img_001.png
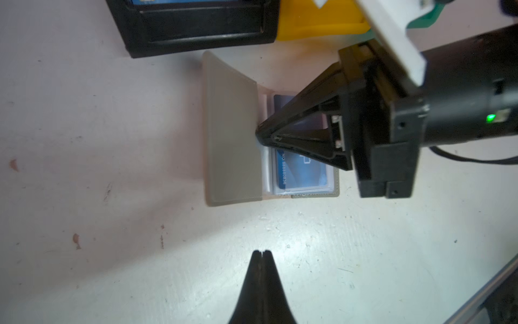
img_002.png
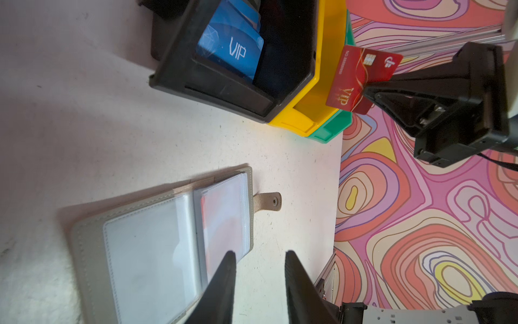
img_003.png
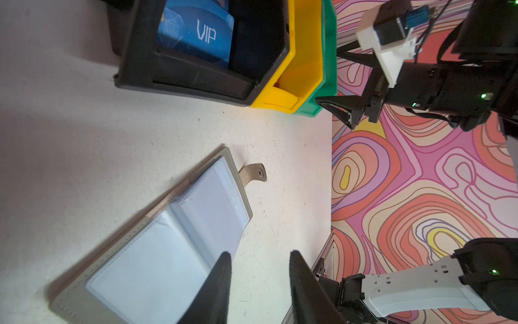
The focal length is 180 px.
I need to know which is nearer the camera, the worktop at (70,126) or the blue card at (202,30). worktop
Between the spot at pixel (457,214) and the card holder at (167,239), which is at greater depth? spot at pixel (457,214)
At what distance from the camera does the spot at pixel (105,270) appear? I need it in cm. 11.1
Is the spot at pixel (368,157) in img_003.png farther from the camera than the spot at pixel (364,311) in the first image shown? yes
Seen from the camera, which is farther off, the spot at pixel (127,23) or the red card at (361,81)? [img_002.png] red card at (361,81)
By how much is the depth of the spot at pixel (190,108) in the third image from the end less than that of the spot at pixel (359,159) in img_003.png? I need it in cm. 55.4
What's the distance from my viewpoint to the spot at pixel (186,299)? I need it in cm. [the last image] 16.2
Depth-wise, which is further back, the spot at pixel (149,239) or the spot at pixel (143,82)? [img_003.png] spot at pixel (149,239)
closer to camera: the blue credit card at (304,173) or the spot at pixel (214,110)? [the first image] spot at pixel (214,110)
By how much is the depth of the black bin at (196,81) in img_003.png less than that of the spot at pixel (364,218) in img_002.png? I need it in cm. 57.3
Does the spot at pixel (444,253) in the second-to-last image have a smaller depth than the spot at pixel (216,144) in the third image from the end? no
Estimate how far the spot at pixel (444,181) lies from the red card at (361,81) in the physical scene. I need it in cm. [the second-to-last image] 63.3
